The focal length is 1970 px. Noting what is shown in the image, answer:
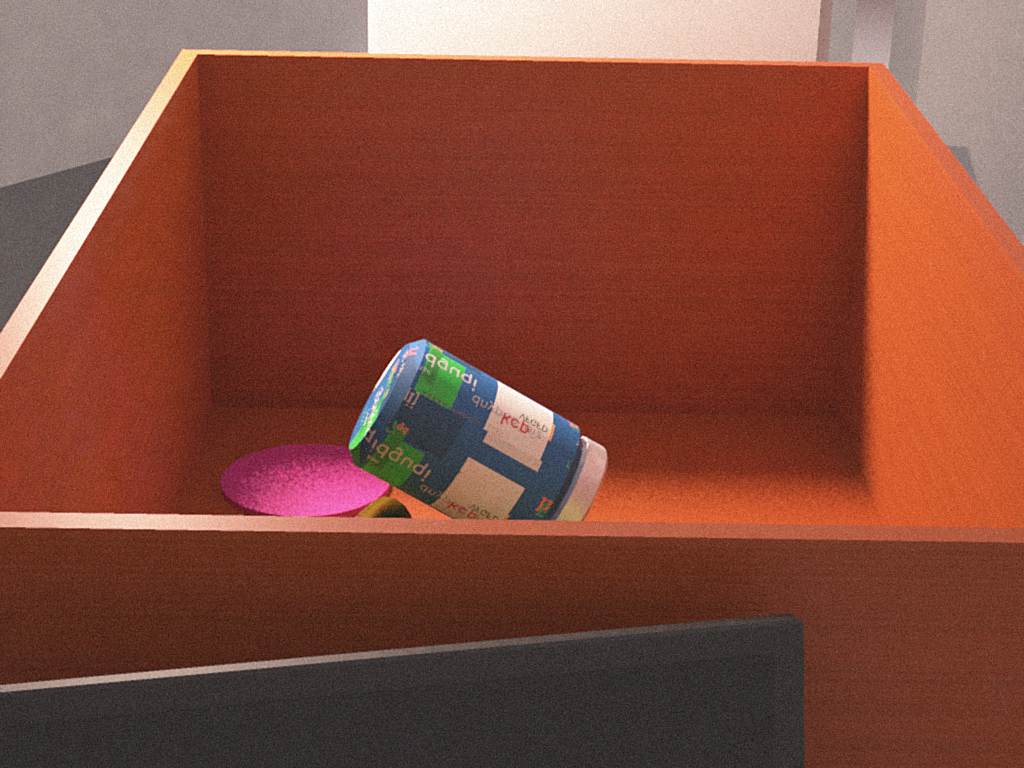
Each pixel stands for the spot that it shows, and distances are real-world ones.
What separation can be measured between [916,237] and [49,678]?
0.550 m

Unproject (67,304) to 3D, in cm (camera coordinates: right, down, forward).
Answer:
(-17.6, -3.1, 78.0)

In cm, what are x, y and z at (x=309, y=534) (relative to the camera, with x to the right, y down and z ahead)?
(-5.9, 4.4, 57.3)

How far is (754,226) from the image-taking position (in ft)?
3.798

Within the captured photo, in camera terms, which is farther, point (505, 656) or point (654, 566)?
point (654, 566)

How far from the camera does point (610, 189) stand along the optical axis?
45.20 inches

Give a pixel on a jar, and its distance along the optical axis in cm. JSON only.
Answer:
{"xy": [473, 443], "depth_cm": 97.2}

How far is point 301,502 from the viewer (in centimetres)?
107.1

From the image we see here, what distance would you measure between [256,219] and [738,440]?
1.023 feet

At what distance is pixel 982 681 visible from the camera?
59.4cm

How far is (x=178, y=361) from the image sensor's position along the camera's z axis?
1.066 metres

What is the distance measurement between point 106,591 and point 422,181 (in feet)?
1.959

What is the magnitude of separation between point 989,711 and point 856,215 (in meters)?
0.592

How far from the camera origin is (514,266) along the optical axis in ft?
3.825

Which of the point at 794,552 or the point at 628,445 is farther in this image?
the point at 628,445

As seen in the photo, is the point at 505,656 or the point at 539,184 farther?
the point at 539,184

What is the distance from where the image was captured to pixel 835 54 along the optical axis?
131.1 cm

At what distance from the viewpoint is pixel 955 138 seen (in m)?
2.899
